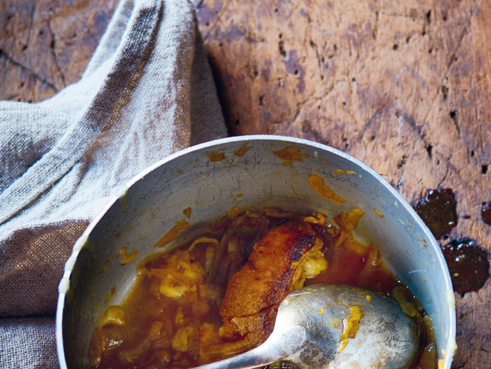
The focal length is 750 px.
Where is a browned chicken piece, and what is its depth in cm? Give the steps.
Pixel: (269, 280)
Opposite edges: (226, 337), (310, 224)
Span in the image = sqrt((310 - 226)^2 + (337 - 224)^2) = 141 px
Actual span: about 6.1 cm
Distance from the camera = focal length * actual span / span in the image = 750 * 6.1 / 141 = 32.4 cm
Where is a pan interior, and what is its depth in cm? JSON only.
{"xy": [200, 199], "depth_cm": 31.9}
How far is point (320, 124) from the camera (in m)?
0.379
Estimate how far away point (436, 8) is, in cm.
39.5
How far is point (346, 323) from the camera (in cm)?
29.7
